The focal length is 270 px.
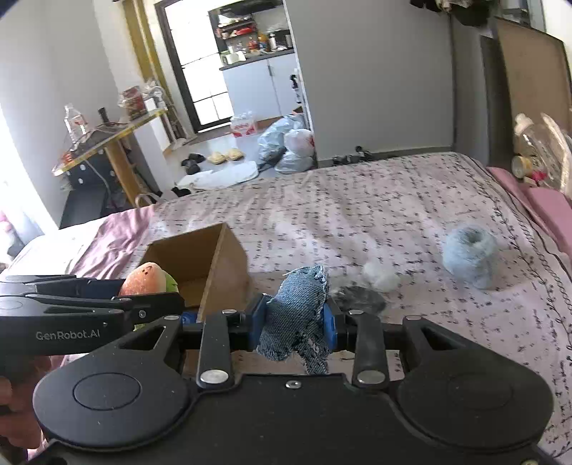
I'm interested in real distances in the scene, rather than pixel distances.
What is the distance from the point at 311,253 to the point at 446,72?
1536 millimetres

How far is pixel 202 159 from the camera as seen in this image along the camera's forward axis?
2.289 m

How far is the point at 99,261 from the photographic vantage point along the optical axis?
1.986 ft

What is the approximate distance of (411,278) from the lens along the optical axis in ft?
1.223

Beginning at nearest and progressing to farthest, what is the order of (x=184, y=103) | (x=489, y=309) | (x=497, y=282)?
(x=489, y=309) → (x=497, y=282) → (x=184, y=103)

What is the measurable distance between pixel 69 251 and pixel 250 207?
711 millimetres

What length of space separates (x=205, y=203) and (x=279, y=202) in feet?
0.702

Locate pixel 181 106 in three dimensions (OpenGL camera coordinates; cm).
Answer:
(-143.4, 165.7, -291.0)

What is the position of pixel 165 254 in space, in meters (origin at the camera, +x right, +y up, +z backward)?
(-0.223, -0.032, -0.428)

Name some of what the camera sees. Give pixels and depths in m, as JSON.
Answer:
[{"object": "denim scrap", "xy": [297, 315], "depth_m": 0.127}]

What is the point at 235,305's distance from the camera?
0.336m

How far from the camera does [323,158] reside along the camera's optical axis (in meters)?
1.650

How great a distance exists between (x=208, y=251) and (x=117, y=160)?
886mm

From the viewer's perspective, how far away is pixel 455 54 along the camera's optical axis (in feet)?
3.570

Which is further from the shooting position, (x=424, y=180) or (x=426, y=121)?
(x=426, y=121)

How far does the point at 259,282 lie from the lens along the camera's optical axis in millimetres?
428

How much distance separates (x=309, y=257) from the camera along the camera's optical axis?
1.498 ft
